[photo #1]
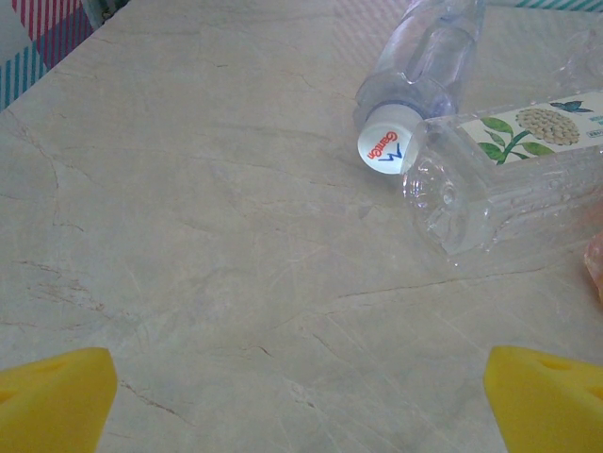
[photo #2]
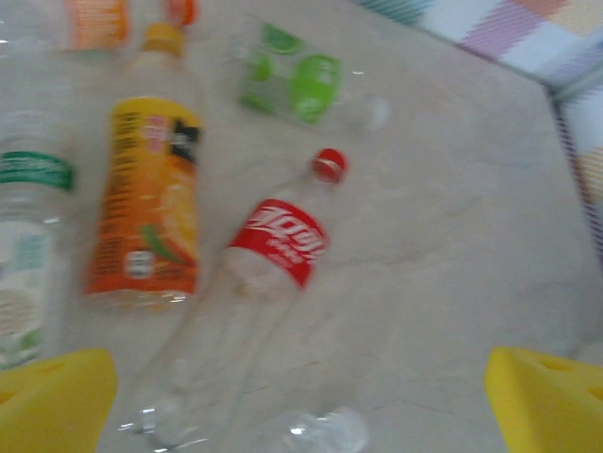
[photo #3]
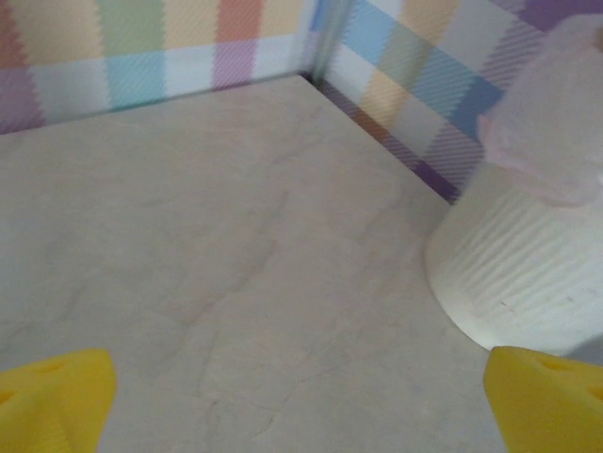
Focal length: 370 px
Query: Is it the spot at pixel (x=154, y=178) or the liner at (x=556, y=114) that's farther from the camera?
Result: the spot at pixel (x=154, y=178)
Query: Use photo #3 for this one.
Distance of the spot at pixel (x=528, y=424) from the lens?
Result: 7.9 cm
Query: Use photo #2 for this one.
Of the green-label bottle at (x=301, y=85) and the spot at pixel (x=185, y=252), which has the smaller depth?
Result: the spot at pixel (x=185, y=252)
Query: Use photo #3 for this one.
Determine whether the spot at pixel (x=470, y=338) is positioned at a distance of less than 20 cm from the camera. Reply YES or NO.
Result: NO
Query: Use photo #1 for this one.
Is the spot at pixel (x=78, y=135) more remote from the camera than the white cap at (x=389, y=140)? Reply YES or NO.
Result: YES
